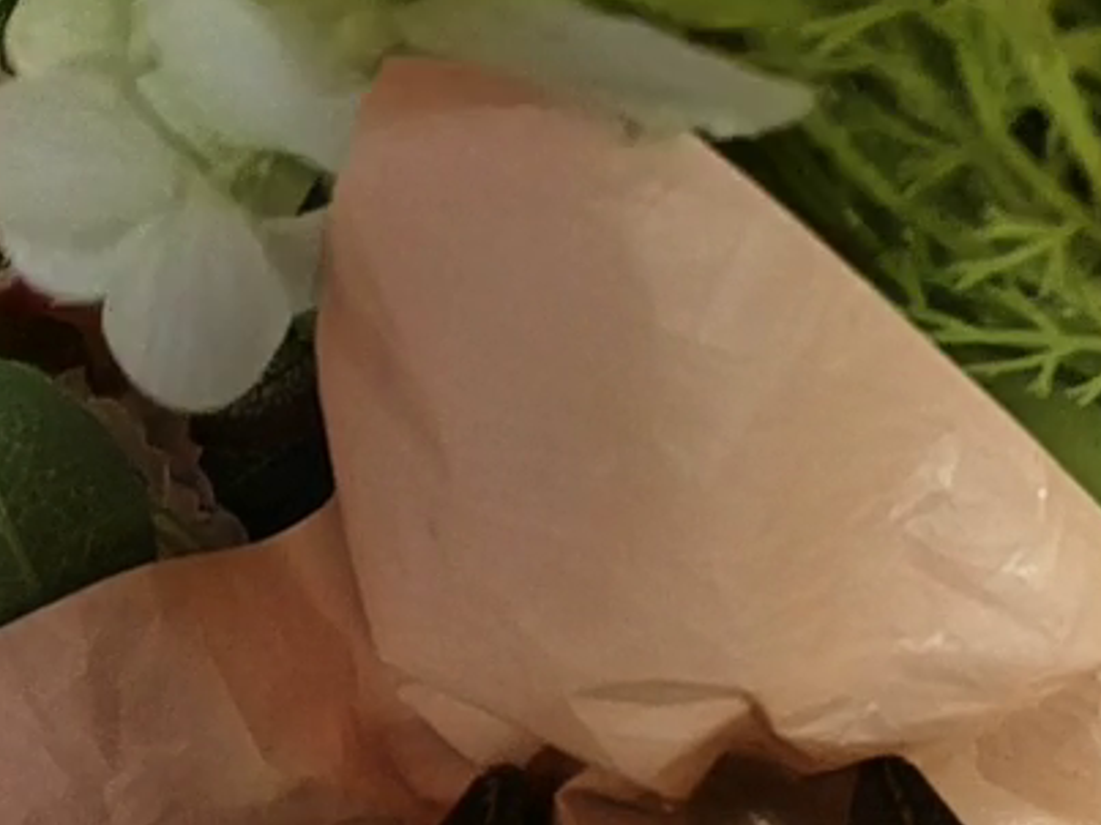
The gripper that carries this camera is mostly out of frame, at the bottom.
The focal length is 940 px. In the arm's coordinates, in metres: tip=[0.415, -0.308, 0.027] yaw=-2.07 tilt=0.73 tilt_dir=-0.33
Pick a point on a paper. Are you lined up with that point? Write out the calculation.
Paper: pixel (673, 514)
Where the gripper would land if lowered straight down: (698, 811)
Offset right in the image ≈ 0.004 m
Offset up in the image ≈ 0.031 m
Image right, in the arm's axes = (cos(yaw), sin(yaw)) = (cos(-2.07), sin(-2.07)) = (-0.479, -0.878)
Image up, in the arm's axes = (-sin(yaw), cos(yaw)) = (0.878, -0.479)
Move = offset right × image right + offset up × image up = 0.004 × (-0.479, -0.878) + 0.031 × (0.878, -0.479) = (0.025, -0.018) m
New position = tip + move = (0.415, -0.308) + (0.025, -0.018) = (0.440, -0.326) m
Distance to move = √(0.025² + (-0.018)²) = 0.031 m
Lined up (within 0.02 m)? 0.031 ≥ 0.02, so no
